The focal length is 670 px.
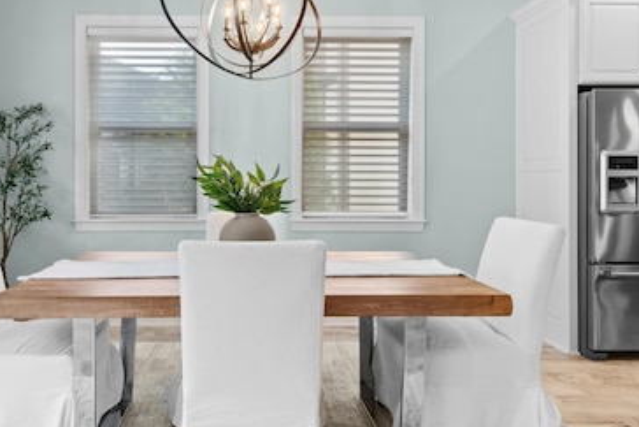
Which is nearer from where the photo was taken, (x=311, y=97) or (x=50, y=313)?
(x=50, y=313)

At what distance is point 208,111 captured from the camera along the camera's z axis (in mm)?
4921

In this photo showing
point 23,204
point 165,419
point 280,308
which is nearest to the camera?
point 280,308

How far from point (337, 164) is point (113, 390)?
2.73 meters

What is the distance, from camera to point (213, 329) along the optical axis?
2.00m

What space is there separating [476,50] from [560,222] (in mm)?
1469

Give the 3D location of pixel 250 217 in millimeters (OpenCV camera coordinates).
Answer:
(-282, 13, 2669)

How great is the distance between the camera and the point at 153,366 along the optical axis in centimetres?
388

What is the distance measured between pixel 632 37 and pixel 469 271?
6.31ft

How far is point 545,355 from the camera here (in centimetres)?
444

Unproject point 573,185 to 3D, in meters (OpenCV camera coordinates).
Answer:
(1.58, -0.18, 4.37)

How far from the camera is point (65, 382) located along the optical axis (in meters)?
2.34

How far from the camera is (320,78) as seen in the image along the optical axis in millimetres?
5044

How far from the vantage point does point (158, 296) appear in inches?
84.6

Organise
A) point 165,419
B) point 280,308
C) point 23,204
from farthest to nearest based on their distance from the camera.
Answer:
point 23,204
point 165,419
point 280,308

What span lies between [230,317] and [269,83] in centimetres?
321

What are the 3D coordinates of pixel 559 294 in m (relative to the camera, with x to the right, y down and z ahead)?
(1.54, 0.52, 4.53)

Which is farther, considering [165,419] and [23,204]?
[23,204]

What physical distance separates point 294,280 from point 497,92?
142 inches

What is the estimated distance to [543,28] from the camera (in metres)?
4.67

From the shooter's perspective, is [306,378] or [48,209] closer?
[306,378]

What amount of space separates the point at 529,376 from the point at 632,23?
2.76m

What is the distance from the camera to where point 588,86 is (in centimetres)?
445
